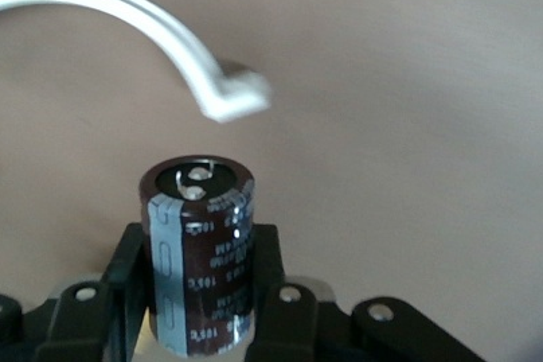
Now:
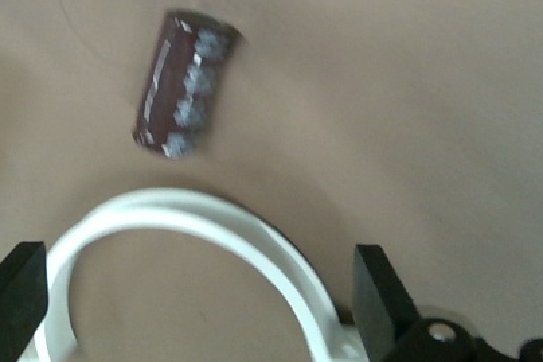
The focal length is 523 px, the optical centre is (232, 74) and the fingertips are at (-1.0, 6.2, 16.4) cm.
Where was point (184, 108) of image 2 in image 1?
out of view
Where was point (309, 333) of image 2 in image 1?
[195, 79]
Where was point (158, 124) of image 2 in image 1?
out of view
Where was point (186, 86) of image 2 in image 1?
out of view
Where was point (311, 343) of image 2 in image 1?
[197, 89]
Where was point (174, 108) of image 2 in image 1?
out of view
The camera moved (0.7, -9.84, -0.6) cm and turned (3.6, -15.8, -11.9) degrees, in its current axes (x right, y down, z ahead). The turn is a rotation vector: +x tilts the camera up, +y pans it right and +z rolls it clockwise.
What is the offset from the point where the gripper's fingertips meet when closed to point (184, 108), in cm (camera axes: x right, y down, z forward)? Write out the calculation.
Match in image 1: out of view, so can't triangulate
Depth by eye ~ 22.4 cm
Right of the camera = (x - centre x) * depth / focal length = (184 - 232) * 22.4 / 523 = -2.1 cm
Down from the camera = (y - centre y) * depth / focal length = (108 - 74) * 22.4 / 523 = 1.5 cm
From the fingertips = (right, down, depth) - fingertips = (-2.1, 1.5, 22.4) - (-1.0, 6.2, 16.4) = (-1.1, -4.7, 6.0) cm
Between the fingers? no
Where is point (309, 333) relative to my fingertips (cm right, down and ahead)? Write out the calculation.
Match in image 1: (195, 79)
Lens distortion: small
With the camera's turn undone = (195, 79) rotated by (-3.6, 15.8, 11.9) degrees = (336, 120)
Parallax in y = 120 - 333 = -213 px
Pixels from centre = 120 - 74 = 46 px
Depth = (focal length * move down - pixels from centre * move ahead) / parallax = (523 * (-9.84) - 46 * (-0.6)) / (-213) = (-5146.32 - (-27.6)) / (-213) = -5118.72 / (-213) = 24.0 cm
Right of the camera = (x - centre x) * depth / focal length = (309 - 232) * 24.0 / 523 = 3.5 cm
Down from the camera = (y - centre y) * depth / focal length = (333 - 74) * 24.0 / 523 = 11.9 cm
From the fingertips = (right, down, depth) - fingertips = (3.5, 11.9, 24.0) - (-1.0, 6.2, 16.4) = (4.5, 5.7, 7.6) cm
Between the fingers? no
